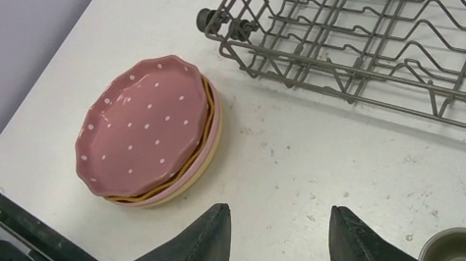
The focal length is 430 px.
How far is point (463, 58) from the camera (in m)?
0.464
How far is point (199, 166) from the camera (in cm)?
49.7
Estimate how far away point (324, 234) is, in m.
0.443
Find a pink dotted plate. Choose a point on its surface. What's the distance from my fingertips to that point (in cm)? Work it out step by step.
Where the fingertips would meet: at (278, 210), depth ≈ 14.9 cm
Pink dotted plate: at (138, 139), depth ≈ 52.9 cm
Ahead = object depth - fingertip depth = 52.9 - 14.9 = 38.0 cm
Right of the fingertips ≈ -18.1 cm
Down from the fingertips ≈ -4.1 cm
Distance = √(ahead² + right² + down²) = √(38.0² + (-18.1)² + (-4.1)²) = 42.3 cm
